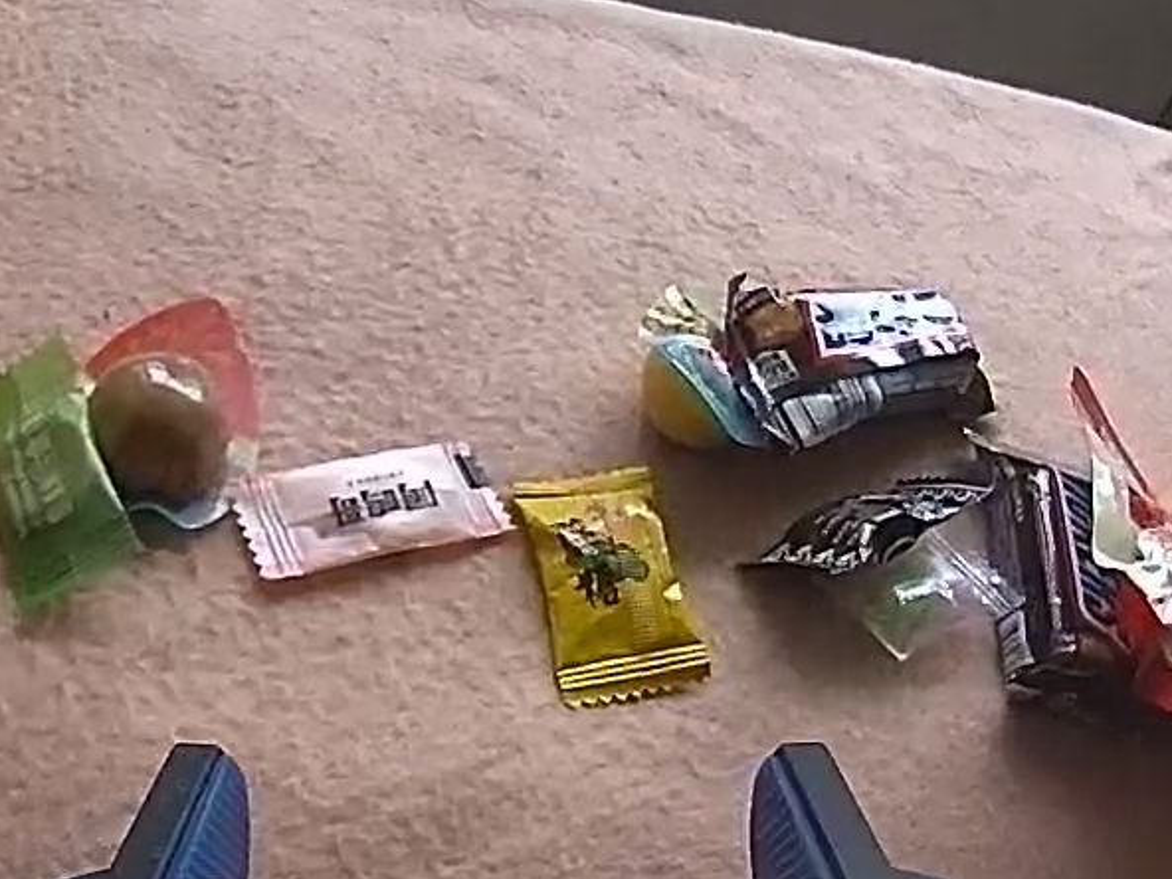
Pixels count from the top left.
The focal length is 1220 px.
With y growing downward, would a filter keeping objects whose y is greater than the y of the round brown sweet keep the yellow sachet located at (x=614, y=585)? yes
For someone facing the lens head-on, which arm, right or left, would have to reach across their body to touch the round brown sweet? left
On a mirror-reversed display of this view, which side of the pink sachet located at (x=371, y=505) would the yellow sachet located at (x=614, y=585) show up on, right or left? left
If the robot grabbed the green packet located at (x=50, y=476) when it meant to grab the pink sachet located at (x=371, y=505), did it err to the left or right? left
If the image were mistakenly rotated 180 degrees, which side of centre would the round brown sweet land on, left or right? right
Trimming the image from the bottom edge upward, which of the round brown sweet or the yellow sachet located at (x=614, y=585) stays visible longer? the round brown sweet
